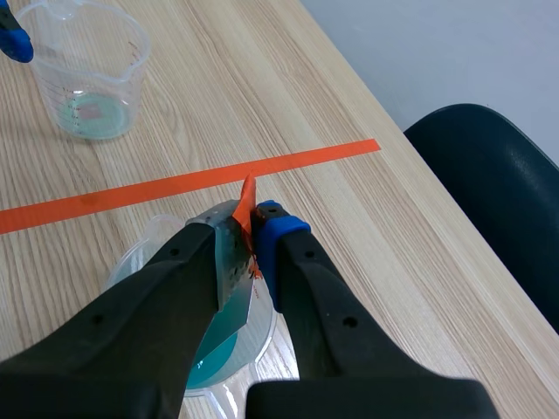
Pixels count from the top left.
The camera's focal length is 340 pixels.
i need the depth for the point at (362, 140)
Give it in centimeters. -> 45.8
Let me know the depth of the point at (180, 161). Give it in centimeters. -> 33.7
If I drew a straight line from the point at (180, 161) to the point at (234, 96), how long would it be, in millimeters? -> 125
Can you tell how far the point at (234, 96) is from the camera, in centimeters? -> 41.4
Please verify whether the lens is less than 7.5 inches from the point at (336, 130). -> No.
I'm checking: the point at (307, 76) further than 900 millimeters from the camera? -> No.
